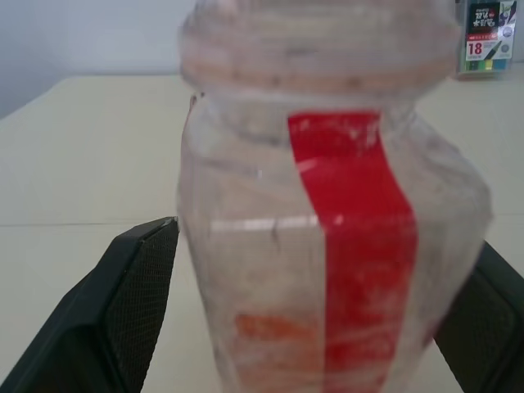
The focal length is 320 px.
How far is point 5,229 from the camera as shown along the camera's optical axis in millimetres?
228

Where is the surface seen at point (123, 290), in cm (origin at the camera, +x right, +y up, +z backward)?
(-2.7, -1.8, -6.3)

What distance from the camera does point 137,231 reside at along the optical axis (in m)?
0.079

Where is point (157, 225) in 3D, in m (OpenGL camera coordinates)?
(-0.028, -0.007, -0.086)

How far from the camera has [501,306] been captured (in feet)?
0.202

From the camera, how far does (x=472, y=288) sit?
2.72 inches

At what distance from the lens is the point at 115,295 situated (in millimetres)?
61

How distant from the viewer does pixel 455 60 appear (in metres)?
0.459

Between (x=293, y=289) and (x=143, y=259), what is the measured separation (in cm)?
3.5

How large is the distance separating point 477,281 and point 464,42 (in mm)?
505

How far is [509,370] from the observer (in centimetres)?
6.2

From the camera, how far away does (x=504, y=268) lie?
0.223 ft

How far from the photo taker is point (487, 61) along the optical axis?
449mm

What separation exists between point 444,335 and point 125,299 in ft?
0.243

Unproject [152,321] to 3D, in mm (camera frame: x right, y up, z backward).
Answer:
(-26, -29, -74)
